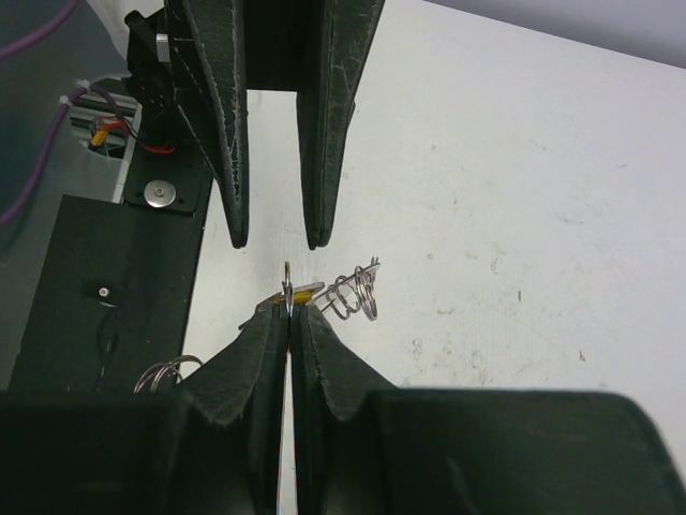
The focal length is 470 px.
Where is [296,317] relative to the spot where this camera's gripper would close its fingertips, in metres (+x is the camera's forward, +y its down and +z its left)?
(-0.012, -0.001, -0.004)

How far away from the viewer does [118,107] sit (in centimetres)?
44.9

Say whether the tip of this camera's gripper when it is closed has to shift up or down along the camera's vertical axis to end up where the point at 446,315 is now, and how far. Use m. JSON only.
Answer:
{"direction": "down", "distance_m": 0.043}

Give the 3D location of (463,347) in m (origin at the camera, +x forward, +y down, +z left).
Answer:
(0.492, 0.092, -0.122)

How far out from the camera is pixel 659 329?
575 mm

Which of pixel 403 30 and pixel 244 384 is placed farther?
pixel 403 30

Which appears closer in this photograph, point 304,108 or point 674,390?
point 304,108

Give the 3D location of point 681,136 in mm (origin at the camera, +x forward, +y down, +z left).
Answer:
(693, -169, -471)

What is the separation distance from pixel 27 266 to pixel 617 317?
0.623m

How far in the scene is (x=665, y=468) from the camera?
0.106ft

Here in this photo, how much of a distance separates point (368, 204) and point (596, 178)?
0.317 metres

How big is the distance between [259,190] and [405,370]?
0.233m

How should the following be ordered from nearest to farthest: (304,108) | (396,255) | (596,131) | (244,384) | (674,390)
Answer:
(244,384) → (304,108) → (396,255) → (674,390) → (596,131)

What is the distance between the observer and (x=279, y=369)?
11.1 centimetres

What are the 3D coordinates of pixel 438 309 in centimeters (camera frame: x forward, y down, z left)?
(49.7, 5.4, -9.8)

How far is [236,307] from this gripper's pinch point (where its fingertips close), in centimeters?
29.7

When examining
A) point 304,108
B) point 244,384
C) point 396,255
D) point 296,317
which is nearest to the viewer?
point 244,384

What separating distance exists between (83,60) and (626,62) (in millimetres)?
729

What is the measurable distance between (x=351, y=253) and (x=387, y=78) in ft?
0.770

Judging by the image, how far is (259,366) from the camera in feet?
0.304

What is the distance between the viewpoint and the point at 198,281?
42.9cm

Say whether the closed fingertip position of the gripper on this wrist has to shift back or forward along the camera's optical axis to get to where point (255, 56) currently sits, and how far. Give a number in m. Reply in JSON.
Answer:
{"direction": "forward", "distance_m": 0.031}

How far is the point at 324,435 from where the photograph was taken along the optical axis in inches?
2.68

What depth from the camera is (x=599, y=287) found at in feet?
1.865

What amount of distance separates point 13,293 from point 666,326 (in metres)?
0.696

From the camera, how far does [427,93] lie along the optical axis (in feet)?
1.911

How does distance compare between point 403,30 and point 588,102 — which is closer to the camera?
point 403,30
